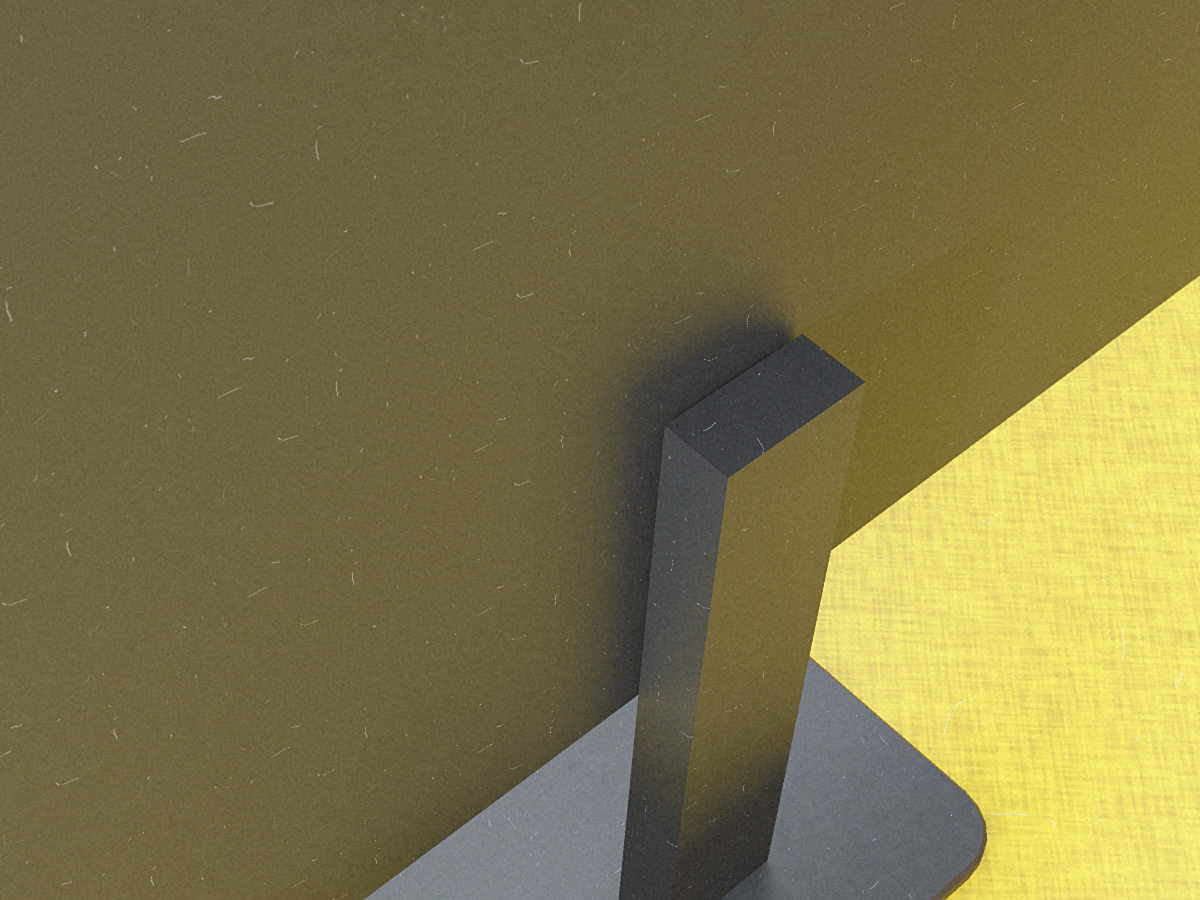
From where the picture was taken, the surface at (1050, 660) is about 862 millimeters away.
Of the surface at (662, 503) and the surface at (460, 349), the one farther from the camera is the surface at (662, 503).
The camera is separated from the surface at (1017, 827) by 809 millimeters.
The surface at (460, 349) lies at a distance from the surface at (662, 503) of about 130 millimeters.
